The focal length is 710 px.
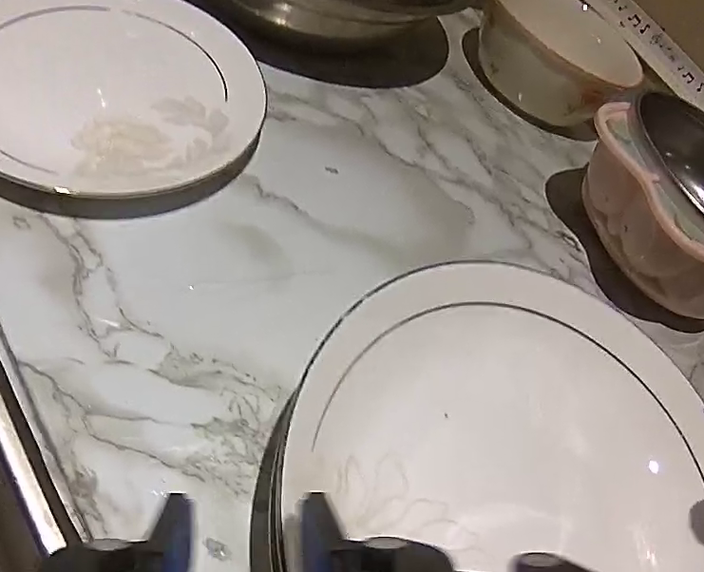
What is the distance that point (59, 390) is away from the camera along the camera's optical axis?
21.8 centimetres

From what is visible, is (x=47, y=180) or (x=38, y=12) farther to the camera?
(x=38, y=12)

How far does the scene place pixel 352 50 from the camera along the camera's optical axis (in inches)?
14.98

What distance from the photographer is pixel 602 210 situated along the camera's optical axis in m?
0.345

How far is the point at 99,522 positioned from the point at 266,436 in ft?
0.212

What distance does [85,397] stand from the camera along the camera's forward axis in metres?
0.220

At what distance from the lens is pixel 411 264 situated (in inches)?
12.27

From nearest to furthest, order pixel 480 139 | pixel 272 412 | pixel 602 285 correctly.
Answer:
pixel 272 412, pixel 602 285, pixel 480 139

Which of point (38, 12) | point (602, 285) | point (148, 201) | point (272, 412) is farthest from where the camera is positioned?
point (602, 285)

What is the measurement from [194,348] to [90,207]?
0.240ft

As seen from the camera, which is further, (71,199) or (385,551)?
(71,199)

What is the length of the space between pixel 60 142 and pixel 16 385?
0.110 metres

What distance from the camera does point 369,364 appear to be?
0.732ft

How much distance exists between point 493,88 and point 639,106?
10.9cm

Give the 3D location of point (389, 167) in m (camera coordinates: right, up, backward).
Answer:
(0.019, 0.058, -0.347)

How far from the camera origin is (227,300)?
0.264 m

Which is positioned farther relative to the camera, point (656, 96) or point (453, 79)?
point (453, 79)

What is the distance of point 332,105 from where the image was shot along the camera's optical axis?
35.9 centimetres

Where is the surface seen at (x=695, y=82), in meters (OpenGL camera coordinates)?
(0.241, 0.142, -0.439)

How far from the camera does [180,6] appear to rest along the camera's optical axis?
0.338 m

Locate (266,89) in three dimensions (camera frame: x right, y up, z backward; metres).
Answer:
(-0.041, 0.099, -0.347)

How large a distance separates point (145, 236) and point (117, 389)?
0.068 meters

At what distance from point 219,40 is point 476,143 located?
0.493ft
